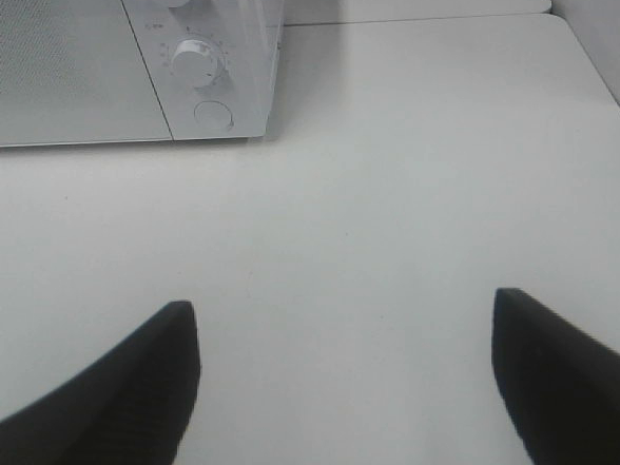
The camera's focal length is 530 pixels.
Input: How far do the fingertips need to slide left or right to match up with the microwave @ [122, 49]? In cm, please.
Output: 17.4 to the left
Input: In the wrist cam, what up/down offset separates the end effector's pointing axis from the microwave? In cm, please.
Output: 2.6 up
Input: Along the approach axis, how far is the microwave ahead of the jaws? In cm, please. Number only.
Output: 36.6
